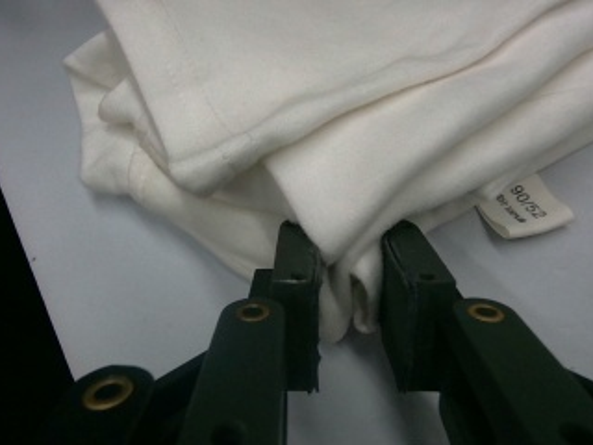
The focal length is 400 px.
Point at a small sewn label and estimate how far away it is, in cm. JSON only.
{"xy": [527, 204], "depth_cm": 9.7}
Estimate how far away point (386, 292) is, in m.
0.085
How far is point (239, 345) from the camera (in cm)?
6.0
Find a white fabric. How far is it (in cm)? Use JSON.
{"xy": [354, 230], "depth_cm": 9.0}
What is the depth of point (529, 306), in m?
0.104
